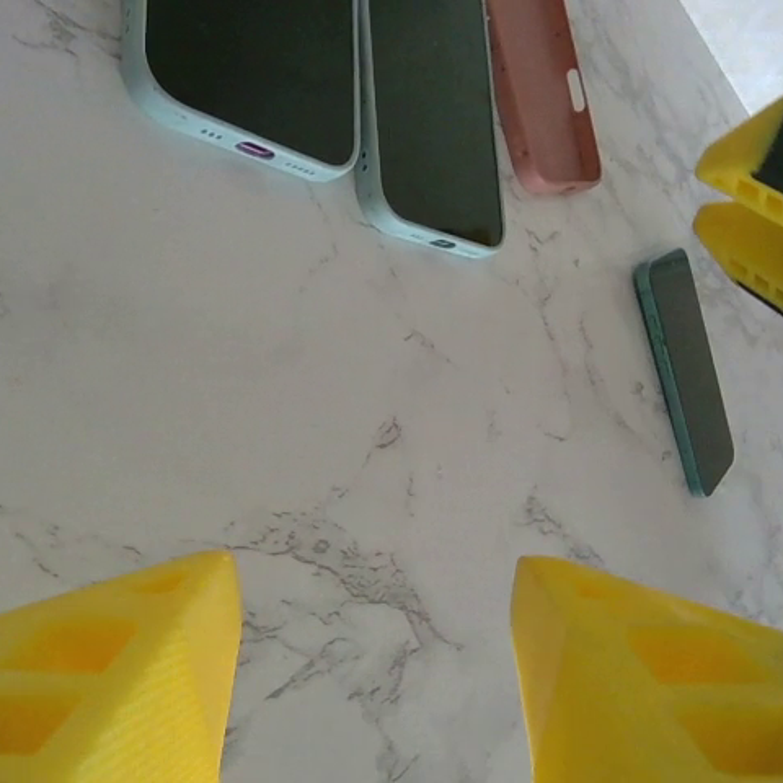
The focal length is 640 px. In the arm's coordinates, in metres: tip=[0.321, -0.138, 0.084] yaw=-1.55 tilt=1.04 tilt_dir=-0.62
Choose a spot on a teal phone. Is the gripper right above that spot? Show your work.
Teal phone: at (689, 367)
Where the gripper would land: (147, 570)
Error right in the image ≈ 0.321 m
Error up in the image ≈ 0.113 m
Image right, in the arm's axes = (cos(yaw), sin(yaw)) = (cos(-1.55), sin(-1.55)) = (0.021, -1.000)
Image up, in the arm's axes = (-sin(yaw), cos(yaw)) = (1.000, 0.021)
Move = error right * image right + error up * image up = 0.321 * (0.021, -1.000) + 0.113 * (1.000, 0.021) = (0.120, -0.319) m
Goal = tip + move = (0.321, -0.138) + (0.120, -0.319) = (0.441, -0.457) m
Distance to move = sqrt(0.120^2 + (-0.319)^2) = 0.341 m
Lined up (within 0.02 m)? 0.341 >= 0.02, so no
